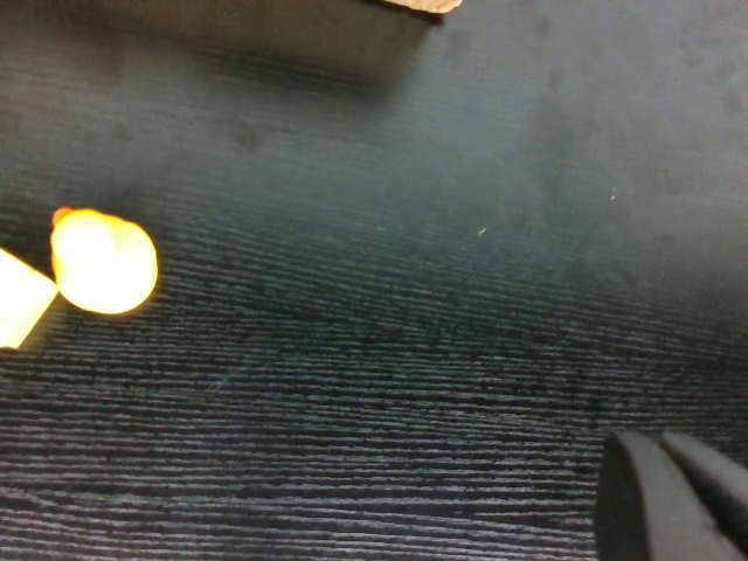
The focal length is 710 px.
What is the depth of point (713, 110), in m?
0.477
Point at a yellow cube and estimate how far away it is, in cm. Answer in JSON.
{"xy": [27, 291], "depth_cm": 32.8}
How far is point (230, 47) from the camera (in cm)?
39.4
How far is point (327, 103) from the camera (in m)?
0.406
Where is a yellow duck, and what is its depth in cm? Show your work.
Pixel: (105, 268)
Edges: (53, 258), (156, 264)
Size in pixels = sqrt((156 - 53)^2 + (264 - 258)^2) = 103 px
True size ≈ 4.7 cm
Distance = focal length * true size / size in pixels = 710 * 4.7 / 103 = 32.4 cm
